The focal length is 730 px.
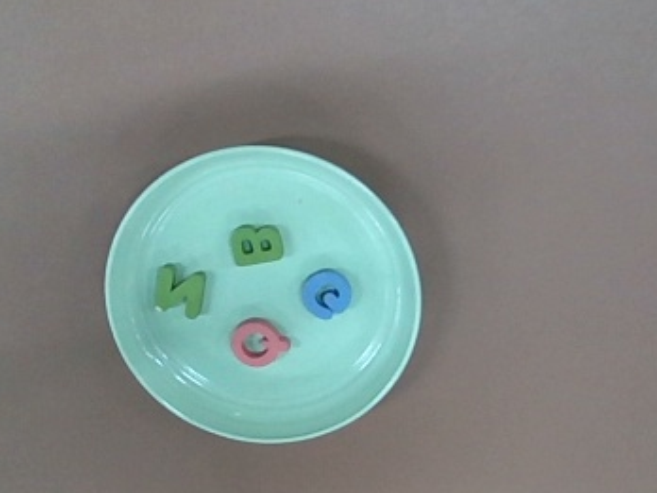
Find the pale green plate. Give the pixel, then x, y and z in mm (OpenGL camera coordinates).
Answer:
(295,203), at (-20, 26, -460)

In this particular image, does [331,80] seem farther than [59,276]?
No

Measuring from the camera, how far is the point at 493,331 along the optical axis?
0.481 meters

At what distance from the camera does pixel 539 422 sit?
498 millimetres

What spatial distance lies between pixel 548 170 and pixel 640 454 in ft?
0.711

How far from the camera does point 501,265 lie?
1.535 ft

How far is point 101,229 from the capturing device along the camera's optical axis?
474mm

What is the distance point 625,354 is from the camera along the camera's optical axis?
48.0cm

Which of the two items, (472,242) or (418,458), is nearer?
(472,242)

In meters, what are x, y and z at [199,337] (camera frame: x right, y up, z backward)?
(-0.086, -0.061, -0.487)

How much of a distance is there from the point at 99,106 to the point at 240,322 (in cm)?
16.1

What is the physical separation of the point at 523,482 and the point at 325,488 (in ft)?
0.470

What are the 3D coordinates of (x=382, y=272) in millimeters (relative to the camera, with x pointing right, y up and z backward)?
(34, -17, -468)

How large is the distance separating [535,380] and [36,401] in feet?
1.145

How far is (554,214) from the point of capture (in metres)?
0.457

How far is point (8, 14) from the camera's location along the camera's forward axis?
439 mm

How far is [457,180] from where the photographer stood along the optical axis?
0.454 meters

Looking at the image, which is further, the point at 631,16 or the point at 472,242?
the point at 472,242
